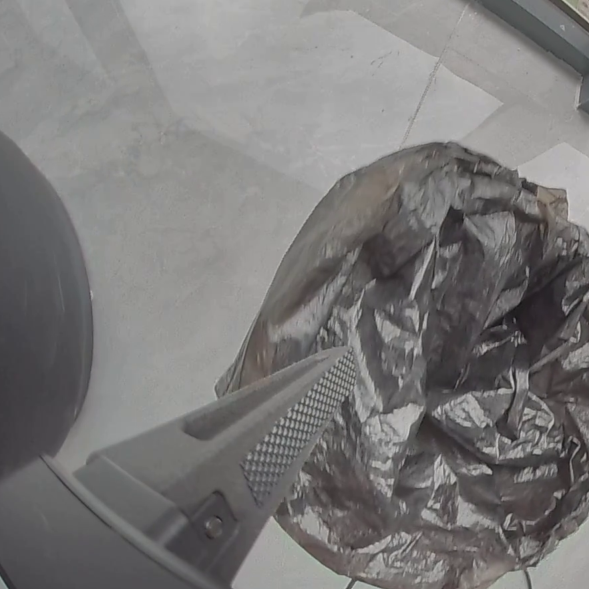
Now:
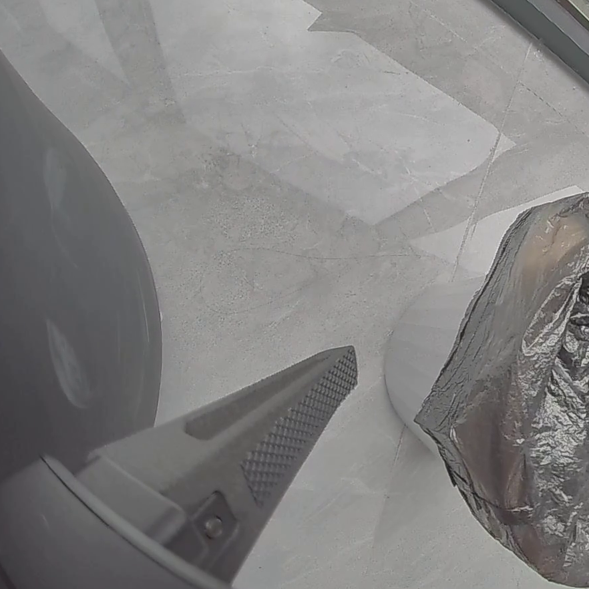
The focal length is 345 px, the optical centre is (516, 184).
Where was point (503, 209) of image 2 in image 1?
hidden
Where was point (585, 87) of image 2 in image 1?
[533, 49]
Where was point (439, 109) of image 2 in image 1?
[350, 81]
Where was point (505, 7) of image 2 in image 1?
out of view
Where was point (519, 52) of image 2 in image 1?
[450, 16]
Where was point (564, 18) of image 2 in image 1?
out of view
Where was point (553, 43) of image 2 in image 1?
[494, 3]
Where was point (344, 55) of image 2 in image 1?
[251, 37]
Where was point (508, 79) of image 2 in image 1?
[434, 44]
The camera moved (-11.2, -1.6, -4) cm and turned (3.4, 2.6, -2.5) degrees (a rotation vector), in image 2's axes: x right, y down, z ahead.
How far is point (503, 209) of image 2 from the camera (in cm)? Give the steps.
Match in image 1: hidden, so can't triangulate
Depth ≈ 43.8 cm
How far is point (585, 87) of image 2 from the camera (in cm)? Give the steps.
Match in image 1: (533, 49)
Lens distortion: small
Corrected for the turn = (533, 49) rotated by (-3.4, -2.6, 2.5) degrees = (522, 73)
Disparity in x = 522 - 585 = -63 px
Pixels from centre = 522 - 516 = 6 px
Depth = (focal length · move right - pixels from centre · move ahead) / disparity = (345 · (-11.2) - 6 · (-4)) / (-63) = (-3864 - (-24)) / (-63) = -3840 / (-63) = 61.0 cm
